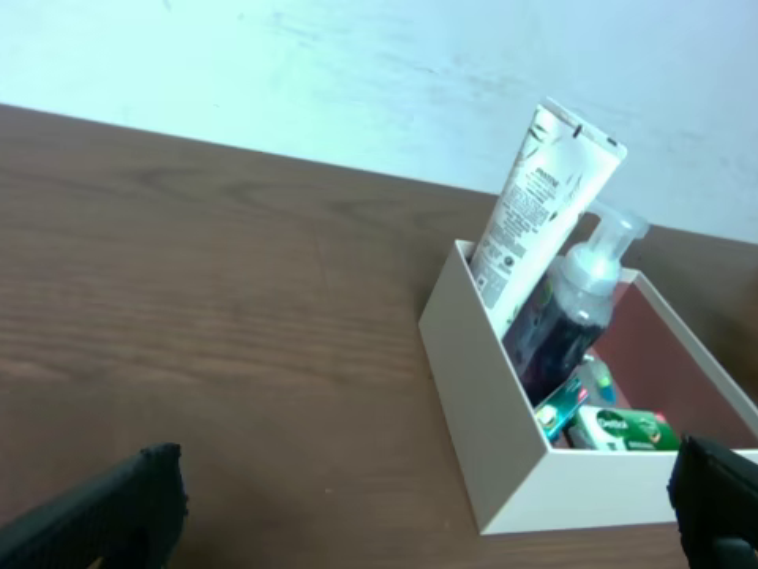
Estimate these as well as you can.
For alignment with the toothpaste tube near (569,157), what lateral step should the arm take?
Right: 9.5 centimeters.
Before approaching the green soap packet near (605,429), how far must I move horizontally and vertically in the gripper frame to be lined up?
Right: 13.9 centimeters, down: 19.0 centimeters.
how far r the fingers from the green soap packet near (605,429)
Around 32.5 centimeters.
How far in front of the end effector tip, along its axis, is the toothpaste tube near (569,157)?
Around 25.6 centimeters.
